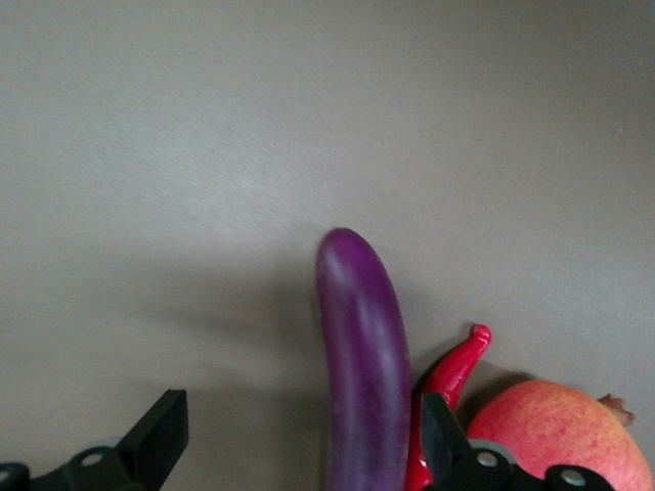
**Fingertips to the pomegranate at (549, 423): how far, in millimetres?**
115

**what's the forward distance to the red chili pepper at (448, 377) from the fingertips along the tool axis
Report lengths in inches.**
1.9

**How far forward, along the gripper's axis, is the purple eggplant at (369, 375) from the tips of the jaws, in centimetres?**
1.9

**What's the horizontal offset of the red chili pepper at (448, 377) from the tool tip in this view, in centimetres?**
right: 7.4

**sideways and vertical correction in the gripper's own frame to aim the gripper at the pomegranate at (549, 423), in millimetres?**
right: 112; down: 21

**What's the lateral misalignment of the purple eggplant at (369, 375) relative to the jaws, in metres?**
right: 0.028

